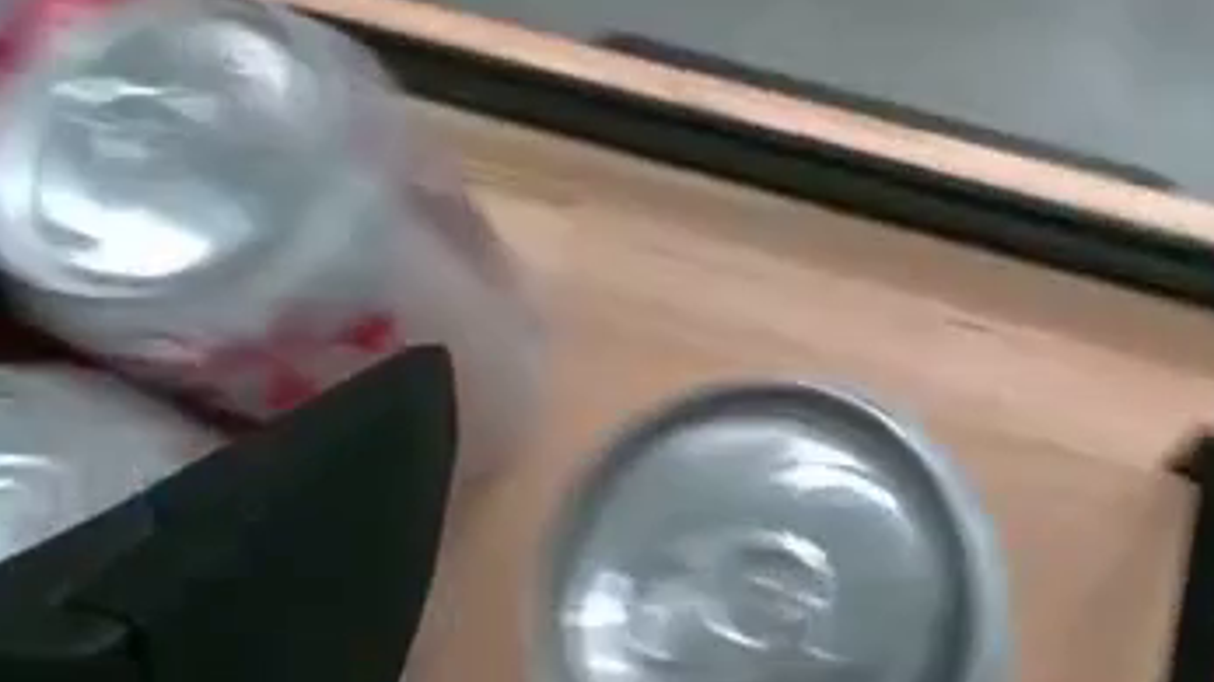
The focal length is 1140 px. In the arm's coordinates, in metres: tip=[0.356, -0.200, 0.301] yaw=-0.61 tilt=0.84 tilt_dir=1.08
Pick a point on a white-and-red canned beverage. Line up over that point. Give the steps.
White-and-red canned beverage: pixel (225, 222)
Spot straight below the gripper: (884, 488)
Gap right in the picture ~ -0.094 m
Gap up in the picture ~ 0.038 m
Picture right, in the arm's axes = (cos(yaw), sin(yaw)) = (cos(-0.61), sin(-0.61)) = (0.820, -0.573)
Picture up, in the arm's axes = (-sin(yaw), cos(yaw)) = (0.573, 0.820)
Move = gap right * picture right + gap up * picture up = -0.094 * (0.820, -0.573) + 0.038 * (0.573, 0.820) = (-0.055, 0.085) m
New position = tip + move = (0.356, -0.200) + (-0.055, 0.085) = (0.301, -0.115) m
Distance to move = sqrt((-0.055)**2 + 0.085**2) = 0.101 m
Lined up before moving (within 0.02 m)? 0.101 >= 0.02, so no
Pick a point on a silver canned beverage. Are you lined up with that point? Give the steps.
Silver canned beverage: pixel (767, 620)
Spot straight below the gripper: (884, 488)
Gap right in the picture ~ -0.016 m
Gap up in the picture ~ -0.016 m
Picture right, in the arm's axes = (cos(yaw), sin(yaw)) = (cos(-0.61), sin(-0.61)) = (0.820, -0.573)
Picture up, in the arm's axes = (-sin(yaw), cos(yaw)) = (0.573, 0.820)
Move = gap right * picture right + gap up * picture up = -0.016 * (0.820, -0.573) + (-0.016) * (0.573, 0.820) = (-0.022, -0.004) m
New position = tip + move = (0.356, -0.200) + (-0.022, -0.004) = (0.334, -0.204) m
Distance to move = sqrt((-0.022)**2 + (-0.004)**2) = 0.022 m
Lined up (within 0.02 m)? 0.022 >= 0.02, so no
